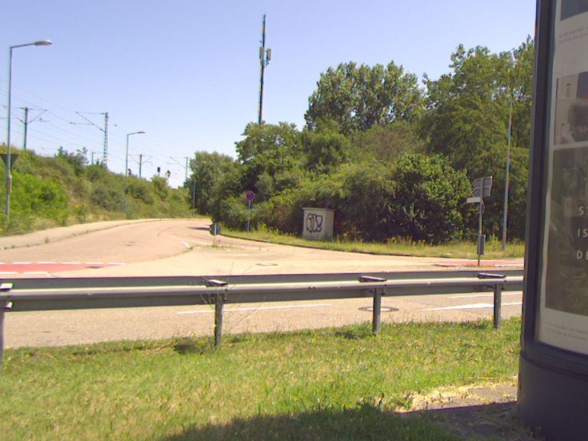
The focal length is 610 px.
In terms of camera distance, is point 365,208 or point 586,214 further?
point 365,208

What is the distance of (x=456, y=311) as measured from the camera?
10.7 meters

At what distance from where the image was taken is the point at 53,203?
4572 cm

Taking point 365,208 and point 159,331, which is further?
point 365,208

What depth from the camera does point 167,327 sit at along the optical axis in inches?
356

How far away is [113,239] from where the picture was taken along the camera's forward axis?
30.6 meters

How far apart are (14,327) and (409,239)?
28.1m

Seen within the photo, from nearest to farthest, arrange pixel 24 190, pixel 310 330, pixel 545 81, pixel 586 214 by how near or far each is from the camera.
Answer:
pixel 586 214, pixel 545 81, pixel 310 330, pixel 24 190

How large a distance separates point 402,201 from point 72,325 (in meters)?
29.7

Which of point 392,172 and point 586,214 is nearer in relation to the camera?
point 586,214

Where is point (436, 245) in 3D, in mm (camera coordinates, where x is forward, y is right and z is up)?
(34015, 8089, -1359)

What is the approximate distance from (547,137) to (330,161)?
4559 centimetres

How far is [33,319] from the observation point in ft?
32.3

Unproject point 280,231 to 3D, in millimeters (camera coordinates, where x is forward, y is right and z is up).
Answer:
(43183, -857, -724)

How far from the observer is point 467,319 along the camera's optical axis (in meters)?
8.77

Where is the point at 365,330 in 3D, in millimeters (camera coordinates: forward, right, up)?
(7574, 895, -1318)

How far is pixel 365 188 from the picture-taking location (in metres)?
38.4

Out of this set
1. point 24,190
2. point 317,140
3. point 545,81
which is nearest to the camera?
point 545,81

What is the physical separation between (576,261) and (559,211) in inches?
13.1

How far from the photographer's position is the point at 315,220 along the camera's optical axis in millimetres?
40143

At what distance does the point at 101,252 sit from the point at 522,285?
21846 mm

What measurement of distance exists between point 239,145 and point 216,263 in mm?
40933

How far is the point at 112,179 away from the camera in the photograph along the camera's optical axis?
259ft
